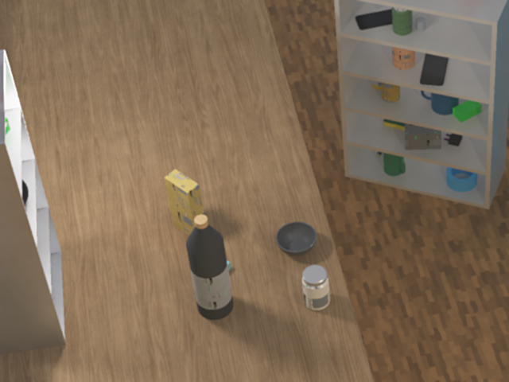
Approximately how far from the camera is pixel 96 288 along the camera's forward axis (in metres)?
3.492

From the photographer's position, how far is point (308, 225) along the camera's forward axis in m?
3.520

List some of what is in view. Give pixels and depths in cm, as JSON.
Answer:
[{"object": "box", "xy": [183, 200], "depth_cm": 349.0}, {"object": "bottle", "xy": [209, 270], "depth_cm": 325.9}]

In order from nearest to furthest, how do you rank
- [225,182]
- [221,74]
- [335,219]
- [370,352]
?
[225,182] → [221,74] → [370,352] → [335,219]

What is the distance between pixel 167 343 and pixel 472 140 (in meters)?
1.783

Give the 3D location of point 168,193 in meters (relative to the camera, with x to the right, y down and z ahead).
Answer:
(-0.217, 0.007, 3.530)

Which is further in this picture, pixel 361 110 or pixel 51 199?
pixel 361 110

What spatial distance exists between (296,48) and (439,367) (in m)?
1.611

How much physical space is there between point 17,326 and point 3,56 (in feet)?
2.145

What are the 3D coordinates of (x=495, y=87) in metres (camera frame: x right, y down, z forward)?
(0.757, -0.323, 4.401)

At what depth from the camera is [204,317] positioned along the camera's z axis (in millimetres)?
3396

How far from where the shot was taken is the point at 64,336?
3387 mm

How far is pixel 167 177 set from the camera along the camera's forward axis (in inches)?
137.46

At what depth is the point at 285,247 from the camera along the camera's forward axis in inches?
138.66

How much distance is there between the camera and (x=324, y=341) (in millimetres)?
3314

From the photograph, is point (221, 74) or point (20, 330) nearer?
point (20, 330)

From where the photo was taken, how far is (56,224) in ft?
12.004

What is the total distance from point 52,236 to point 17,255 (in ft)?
1.328
